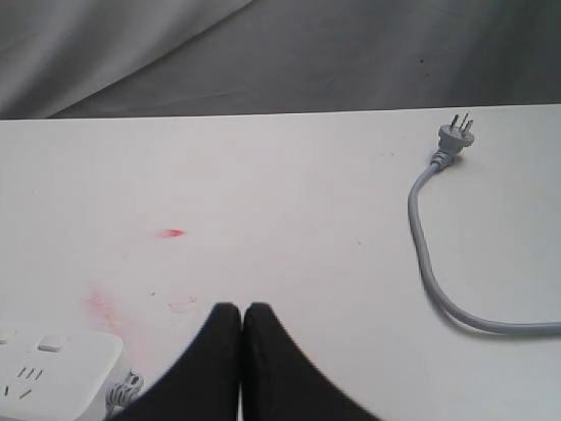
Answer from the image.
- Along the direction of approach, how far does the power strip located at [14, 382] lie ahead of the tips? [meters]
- 0.158 meters
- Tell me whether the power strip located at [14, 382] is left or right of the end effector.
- Left
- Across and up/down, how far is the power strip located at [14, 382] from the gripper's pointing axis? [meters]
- Left: 0.134 meters, down: 0.126 meters
